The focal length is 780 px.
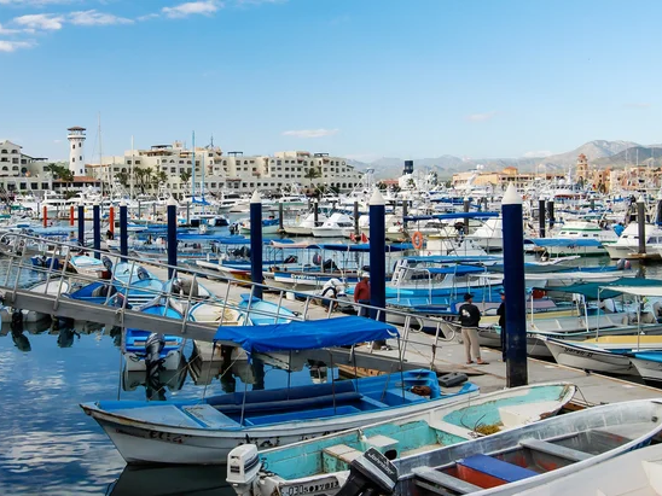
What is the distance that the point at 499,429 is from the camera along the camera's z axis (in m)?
14.2

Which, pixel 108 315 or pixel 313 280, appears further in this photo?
pixel 313 280

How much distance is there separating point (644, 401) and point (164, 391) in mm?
13196

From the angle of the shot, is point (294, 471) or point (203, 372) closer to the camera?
point (294, 471)

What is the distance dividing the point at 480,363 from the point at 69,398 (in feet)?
35.0

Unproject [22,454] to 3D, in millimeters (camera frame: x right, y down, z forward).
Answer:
(-6250, 4184, 15744)

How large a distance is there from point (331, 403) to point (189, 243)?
1648 inches

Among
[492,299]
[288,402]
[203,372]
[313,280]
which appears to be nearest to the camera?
[288,402]

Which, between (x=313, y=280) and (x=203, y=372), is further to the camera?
(x=313, y=280)

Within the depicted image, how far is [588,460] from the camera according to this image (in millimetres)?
10870

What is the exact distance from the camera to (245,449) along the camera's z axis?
10.8 metres

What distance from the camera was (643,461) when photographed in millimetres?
11106

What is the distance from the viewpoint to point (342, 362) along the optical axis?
741 inches

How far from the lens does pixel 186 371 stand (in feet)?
78.9

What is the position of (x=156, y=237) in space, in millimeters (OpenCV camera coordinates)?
(-15117, -939, 67245)

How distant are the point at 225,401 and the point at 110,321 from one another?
3768 millimetres

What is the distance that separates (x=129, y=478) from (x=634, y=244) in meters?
51.5

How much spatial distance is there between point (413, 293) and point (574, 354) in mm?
10053

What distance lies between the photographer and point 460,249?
134 ft

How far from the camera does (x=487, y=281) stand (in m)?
29.8

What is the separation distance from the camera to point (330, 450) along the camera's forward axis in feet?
39.7

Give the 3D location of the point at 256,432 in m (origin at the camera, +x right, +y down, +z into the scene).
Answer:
(-1.29, 3.20, 13.43)

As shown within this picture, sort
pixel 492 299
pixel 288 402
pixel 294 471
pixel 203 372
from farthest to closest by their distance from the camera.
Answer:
pixel 492 299 > pixel 203 372 > pixel 288 402 > pixel 294 471
